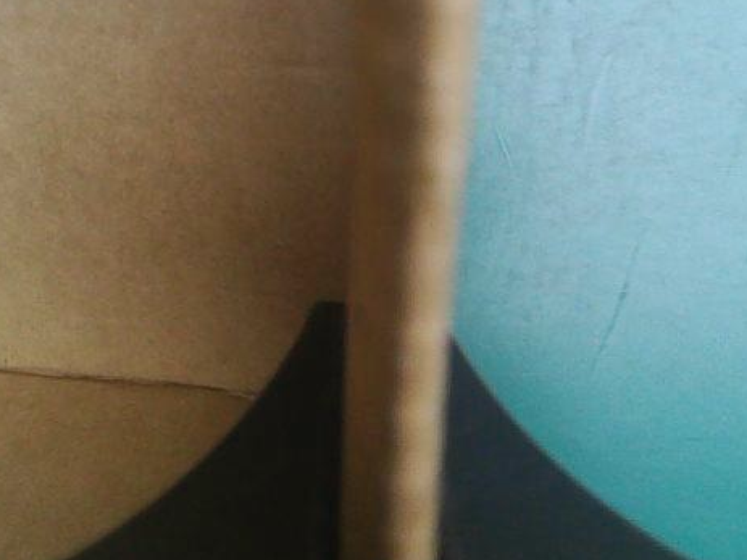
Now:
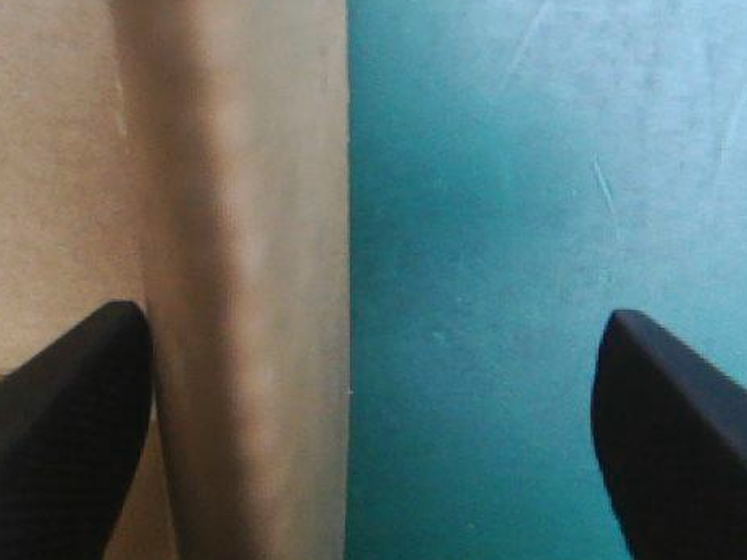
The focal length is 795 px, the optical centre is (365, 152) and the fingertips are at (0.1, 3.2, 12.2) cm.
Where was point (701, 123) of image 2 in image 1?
[571, 97]
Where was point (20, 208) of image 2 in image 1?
[68, 204]
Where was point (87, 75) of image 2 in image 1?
[147, 68]
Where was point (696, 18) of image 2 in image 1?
[563, 21]
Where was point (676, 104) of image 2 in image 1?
[553, 83]
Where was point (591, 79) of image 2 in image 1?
[490, 66]
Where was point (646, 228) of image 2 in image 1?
[536, 178]
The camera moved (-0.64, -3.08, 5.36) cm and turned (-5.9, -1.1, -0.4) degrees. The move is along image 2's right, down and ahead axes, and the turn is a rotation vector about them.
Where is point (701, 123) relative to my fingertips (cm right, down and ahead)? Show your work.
Match in image 1: (571, 97)
Lens distortion: small
Corrected for the turn = (571, 97) rotated by (5.9, 1.1, 0.4) degrees = (591, 15)
Disparity in x = 591 − 701 = -110 px
Pixels from centre = 591 − 365 = 226 px
Depth = (focal length × move right − pixels from centre × move ahead) / disparity = (795 × (-0.64) − 226 × 5.36) / (-110) = (-508.8 − 1211.36) / (-110) = -1720.16 / (-110) = 15.6 cm
Right of the camera = (x − centre x) × depth / focal length = (701 − 365) × 15.6 / 795 = 6.6 cm
Down from the camera = (y − centre y) × depth / focal length = (123 − 152) × 15.6 / 795 = -0.6 cm
Offset = (right, down, depth) − fingertips = (6.6, -0.6, 15.6) − (0.1, 3.2, 12.2) = (6.5, -3.8, 3.4) cm
Between the fingers? no
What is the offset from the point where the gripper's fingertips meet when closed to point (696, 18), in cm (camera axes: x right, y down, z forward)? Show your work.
Match in image 1: (563, 21)
Lens distortion: small
Corrected for the turn = (563, 21) rotated by (5.9, 1.1, 0.4) degrees = (585, -64)
Disparity in x = 585 − 696 = -111 px
Pixels from centre = 585 − 365 = 220 px
Depth = (focal length × move right − pixels from centre × move ahead) / disparity = (795 × (-0.64) − 220 × 5.36) / (-111) = (-508.8 − 1179.2) / (-111) = -1688 / (-111) = 15.2 cm
Right of the camera = (x − centre x) × depth / focal length = (696 − 365) × 15.2 / 795 = 6.3 cm
Down from the camera = (y − centre y) × depth / focal length = (18 − 152) × 15.2 / 795 = -2.6 cm
Offset = (right, down, depth) − fingertips = (6.3, -2.6, 15.2) − (0.1, 3.2, 12.2) = (6.2, -5.8, 3.0) cm
Between the fingers? no
